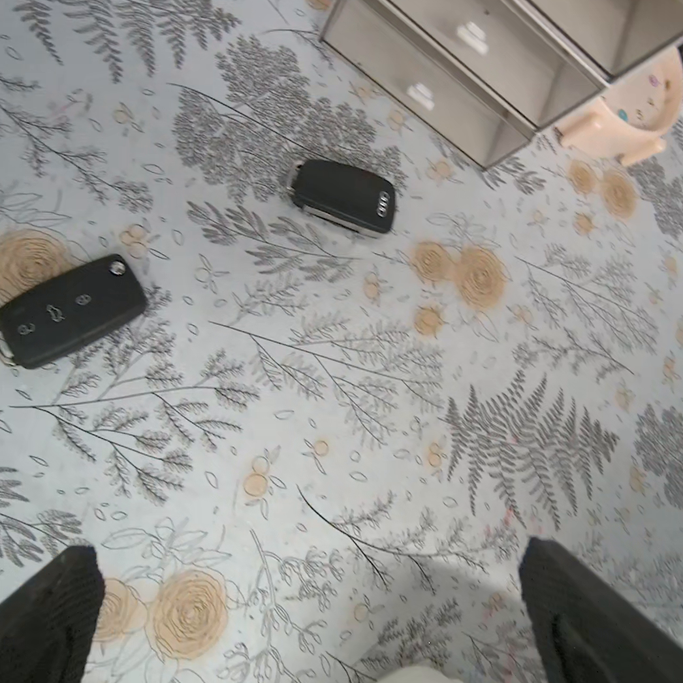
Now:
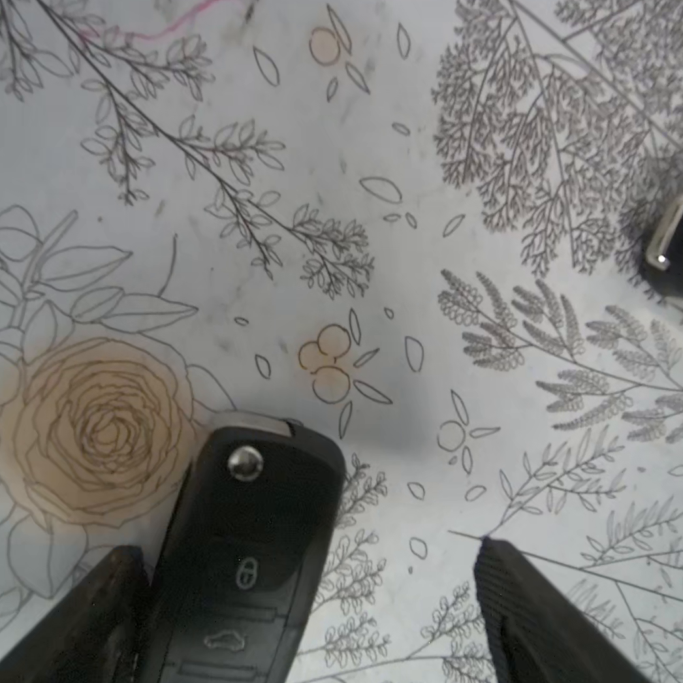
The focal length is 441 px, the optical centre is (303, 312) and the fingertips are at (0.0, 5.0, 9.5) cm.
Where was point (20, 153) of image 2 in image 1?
out of view
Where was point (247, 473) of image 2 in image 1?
[118, 271]
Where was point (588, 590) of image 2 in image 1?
[297, 358]
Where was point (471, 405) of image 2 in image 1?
[211, 260]
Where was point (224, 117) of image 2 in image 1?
[79, 144]
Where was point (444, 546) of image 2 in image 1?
[207, 328]
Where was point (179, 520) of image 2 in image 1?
[74, 287]
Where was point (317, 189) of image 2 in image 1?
[122, 169]
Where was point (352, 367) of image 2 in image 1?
[147, 242]
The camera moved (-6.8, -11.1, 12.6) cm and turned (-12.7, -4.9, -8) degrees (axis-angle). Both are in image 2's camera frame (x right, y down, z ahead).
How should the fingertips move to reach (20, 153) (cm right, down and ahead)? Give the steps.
In image 1: out of view, so can't triangulate
Depth ≈ 8.5 cm
Right of the camera ≈ -5.5 cm
Down from the camera ≈ -2.9 cm
From the fingertips = (right, down, depth) − fingertips = (-5.5, -2.9, 8.5) − (0.0, 5.0, 9.5) = (-5.5, -7.9, -1.0) cm
If I closed now, would that point be between the fingertips? no
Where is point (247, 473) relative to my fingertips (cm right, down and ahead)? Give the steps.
In image 1: (118, 271)
Lens distortion: small
Corrected for the turn = (118, 271) rotated by (12.7, 4.9, 8) degrees = (167, 148)
Parallax in y = 148 − 473 = -325 px
Pixels from centre = 148 − 312 = -164 px
Depth = (focal length × move down − pixels from centre × move ahead) ÷ parallax = (441 × (-11.1) − (-164) × 12.6) ÷ (-325) = (-4895.1 − (-2066.4)) ÷ (-325) = -2828.7 ÷ (-325) = 8.7 cm
Right of the camera ≈ -1.1 cm
Down from the camera ≈ 3.0 cm
From the fingertips = (right, down, depth) − fingertips = (-1.1, 3.0, 8.7) − (0.0, 5.0, 9.5) = (-1.1, -2.0, -0.8) cm
If I closed now, would that point be between the fingertips? no
